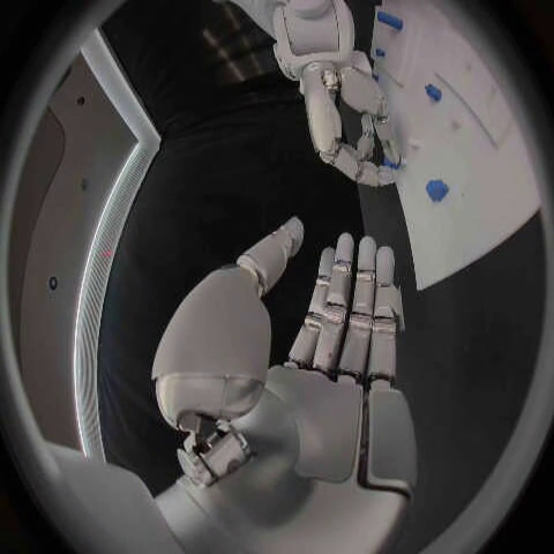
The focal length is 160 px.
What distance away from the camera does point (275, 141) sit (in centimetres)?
89.8

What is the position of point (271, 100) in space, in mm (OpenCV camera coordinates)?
(-78, -1288, 1106)

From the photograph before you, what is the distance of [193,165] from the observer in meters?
1.017

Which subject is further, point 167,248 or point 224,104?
point 224,104

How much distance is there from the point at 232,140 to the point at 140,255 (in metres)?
0.973

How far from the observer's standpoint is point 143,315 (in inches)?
28.40

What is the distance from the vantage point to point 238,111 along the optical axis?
1.146 meters

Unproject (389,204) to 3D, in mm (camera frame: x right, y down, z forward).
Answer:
(219, -117, 264)

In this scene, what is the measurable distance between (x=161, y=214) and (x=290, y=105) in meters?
1.266

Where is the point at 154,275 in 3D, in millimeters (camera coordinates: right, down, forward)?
(-778, -12, 798)

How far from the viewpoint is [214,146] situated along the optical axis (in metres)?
1.046

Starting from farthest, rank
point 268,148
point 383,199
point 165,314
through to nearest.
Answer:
point 268,148 > point 165,314 > point 383,199

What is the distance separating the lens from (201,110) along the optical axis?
1082mm

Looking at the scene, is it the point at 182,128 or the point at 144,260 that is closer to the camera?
the point at 144,260

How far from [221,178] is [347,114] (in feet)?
2.651

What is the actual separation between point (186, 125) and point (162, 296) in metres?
1.392

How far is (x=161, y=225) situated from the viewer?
2.945 feet

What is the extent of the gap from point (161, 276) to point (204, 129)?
3.765 ft

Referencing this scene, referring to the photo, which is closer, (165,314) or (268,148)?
(165,314)

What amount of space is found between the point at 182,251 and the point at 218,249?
249 millimetres

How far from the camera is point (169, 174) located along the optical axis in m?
1.040

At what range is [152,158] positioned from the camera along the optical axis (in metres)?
1.133

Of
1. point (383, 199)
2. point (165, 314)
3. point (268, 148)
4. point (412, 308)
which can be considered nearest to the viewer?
point (412, 308)
